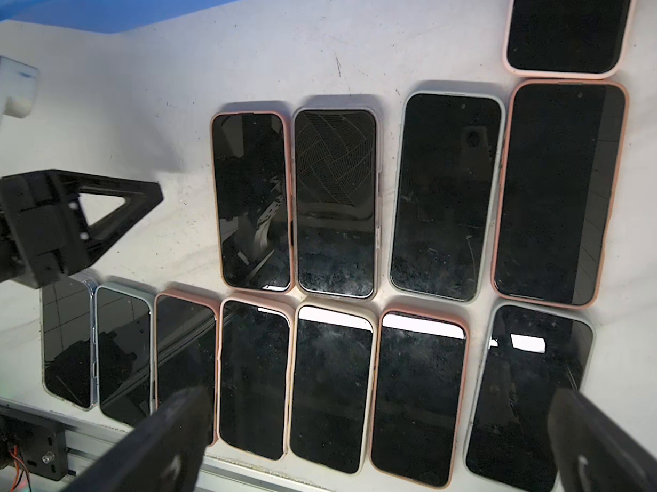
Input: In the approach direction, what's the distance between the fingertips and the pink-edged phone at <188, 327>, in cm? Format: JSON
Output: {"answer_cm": 20}
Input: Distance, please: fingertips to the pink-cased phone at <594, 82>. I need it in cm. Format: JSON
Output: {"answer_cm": 24}
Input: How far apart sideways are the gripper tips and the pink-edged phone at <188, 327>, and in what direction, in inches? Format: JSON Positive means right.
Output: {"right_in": -7}
